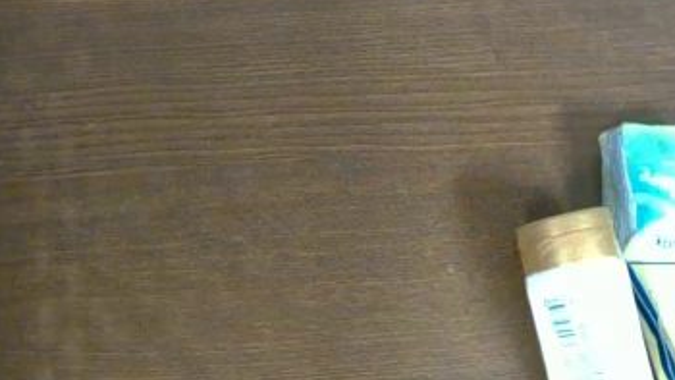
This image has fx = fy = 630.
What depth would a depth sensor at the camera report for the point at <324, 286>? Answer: Estimated at 35.1 centimetres.
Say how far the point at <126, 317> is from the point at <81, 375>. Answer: Straight line: 4.0 centimetres.
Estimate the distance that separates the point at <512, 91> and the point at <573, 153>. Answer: Approximately 5.1 centimetres.
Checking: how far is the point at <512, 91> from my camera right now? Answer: 37.9 centimetres or so.
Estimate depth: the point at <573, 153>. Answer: The camera is 37.1 centimetres from the point at <573, 153>.
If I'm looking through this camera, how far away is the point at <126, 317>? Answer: 34.5 centimetres or so.
